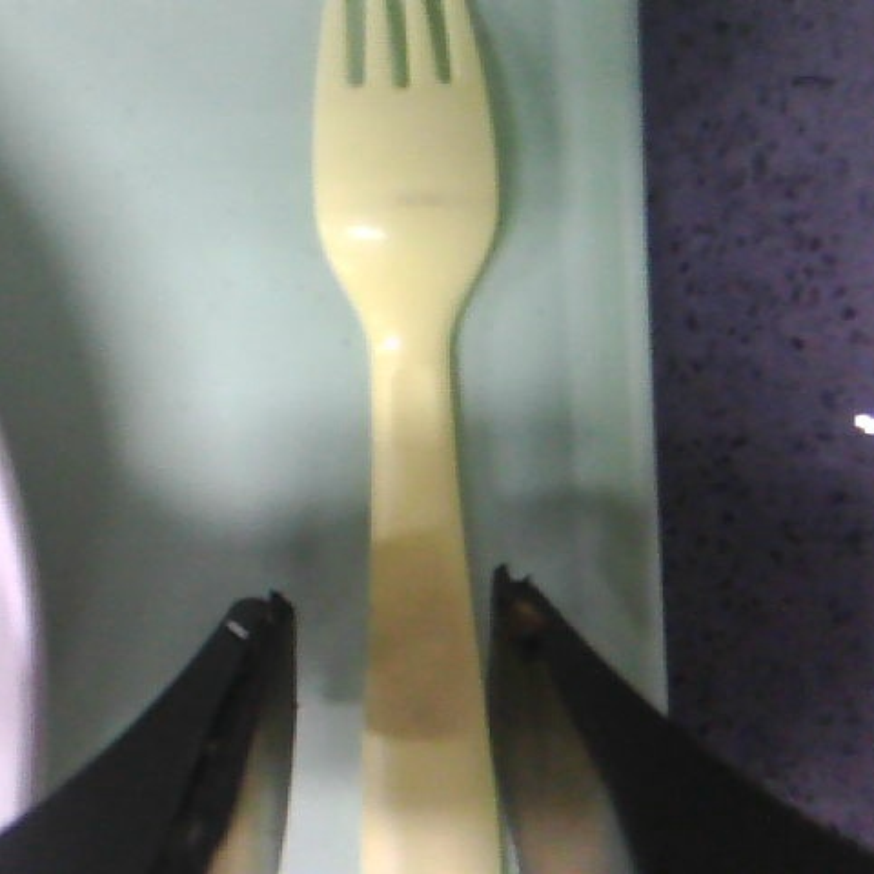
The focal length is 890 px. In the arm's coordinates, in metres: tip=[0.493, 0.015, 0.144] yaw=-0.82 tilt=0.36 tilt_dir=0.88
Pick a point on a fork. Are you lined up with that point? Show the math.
Fork: at (403, 137)
Spot straight below the gripper: (398, 629)
Error right in the image ~ 0.003 m
Error up in the image ~ 0.072 m
Image right, in the arm's axes = (cos(yaw), sin(yaw)) = (cos(-0.82), sin(-0.82)) = (0.682, -0.731)
Image up, in the arm's axes = (-sin(yaw), cos(yaw)) = (0.731, 0.682)
Move = error right * image right + error up * image up = 0.003 * (0.682, -0.731) + 0.072 * (0.731, 0.682) = (0.055, 0.047) m
Goal = tip + move = (0.493, 0.015) + (0.055, 0.047) = (0.548, 0.062) m
Distance to move = sqrt(0.055**2 + 0.047**2) = 0.072 m
Lined up (within 0.02 m)? 0.072 >= 0.02, so no
